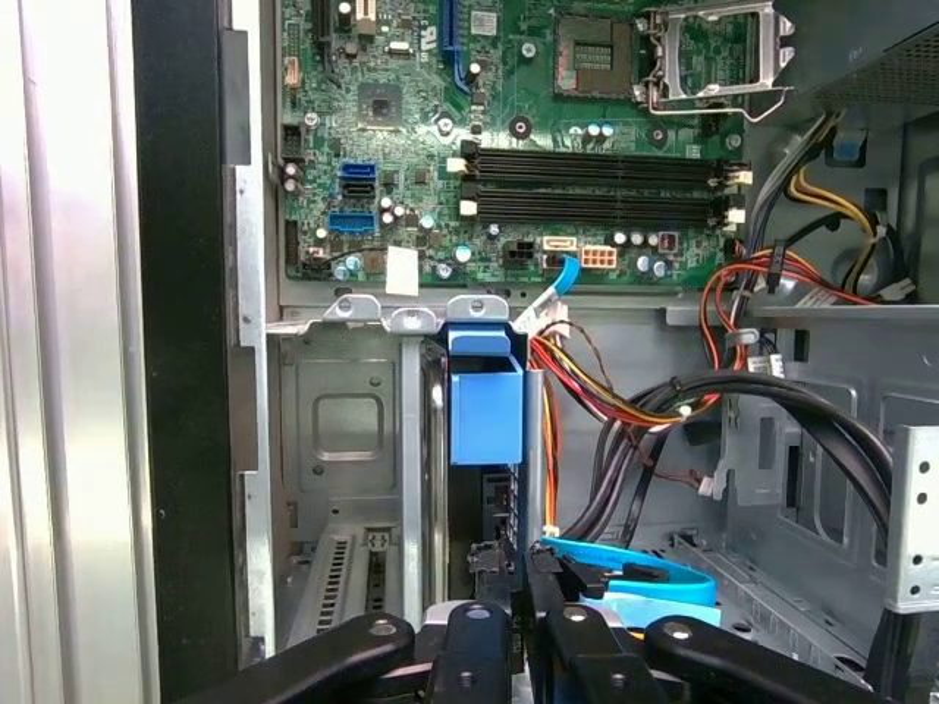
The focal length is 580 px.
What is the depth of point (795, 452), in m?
0.321
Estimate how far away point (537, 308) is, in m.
0.262
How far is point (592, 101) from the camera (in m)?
0.305
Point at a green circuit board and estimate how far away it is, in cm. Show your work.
Position in the image: (373, 96)
Endpoints: (280, 143), (741, 143)
Size in pixels = 741 - 280 = 461 px
Physical size ~ 24.4 cm
Distance = focal length * physical size / size in pixels = 580 * 24.4 / 461 = 30.7 cm
